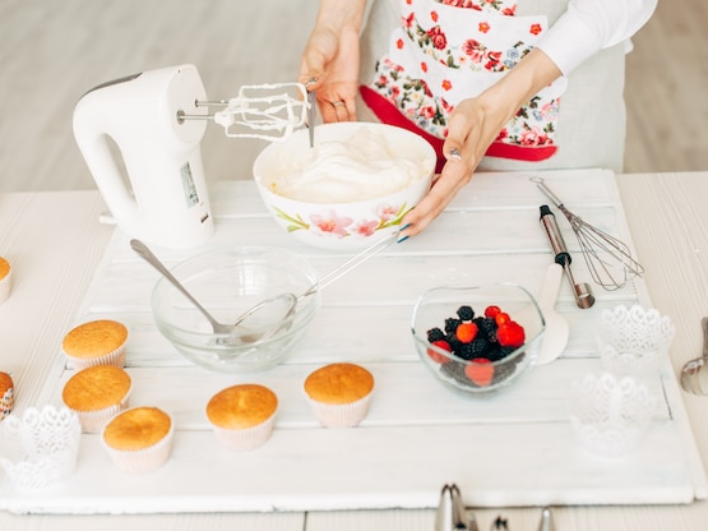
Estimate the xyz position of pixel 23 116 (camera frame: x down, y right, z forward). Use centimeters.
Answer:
(-59, -130, 363)

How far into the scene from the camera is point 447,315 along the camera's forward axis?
1.26 metres

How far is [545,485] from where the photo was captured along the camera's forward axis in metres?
1.05

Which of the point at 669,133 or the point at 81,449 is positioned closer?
the point at 81,449

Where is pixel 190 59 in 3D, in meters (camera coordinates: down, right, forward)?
(-0.90, -0.71, 4.01)

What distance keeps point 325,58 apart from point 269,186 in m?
0.39

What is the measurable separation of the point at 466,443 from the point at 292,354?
0.94 ft

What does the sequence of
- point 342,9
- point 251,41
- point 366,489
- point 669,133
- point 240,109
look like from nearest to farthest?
point 366,489 → point 240,109 → point 342,9 → point 669,133 → point 251,41

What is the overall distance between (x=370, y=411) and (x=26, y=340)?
0.55 metres

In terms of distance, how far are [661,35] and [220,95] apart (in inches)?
78.2

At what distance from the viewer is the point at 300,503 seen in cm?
106

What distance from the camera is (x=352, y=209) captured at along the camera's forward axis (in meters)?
1.39

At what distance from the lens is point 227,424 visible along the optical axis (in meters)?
1.10

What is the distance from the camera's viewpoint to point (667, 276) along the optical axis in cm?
142

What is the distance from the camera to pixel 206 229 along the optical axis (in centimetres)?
153

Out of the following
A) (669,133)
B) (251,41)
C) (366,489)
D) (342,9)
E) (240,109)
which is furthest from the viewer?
(251,41)

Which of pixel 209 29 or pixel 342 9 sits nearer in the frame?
pixel 342 9

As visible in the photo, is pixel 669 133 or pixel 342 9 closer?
pixel 342 9

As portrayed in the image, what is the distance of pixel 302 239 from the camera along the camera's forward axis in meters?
1.46

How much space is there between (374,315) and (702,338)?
18.2 inches

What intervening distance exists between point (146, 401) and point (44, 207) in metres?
0.66

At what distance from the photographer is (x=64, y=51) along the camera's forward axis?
4.11 meters

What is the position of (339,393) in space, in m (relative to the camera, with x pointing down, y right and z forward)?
(0.16, -0.02, 1.13)
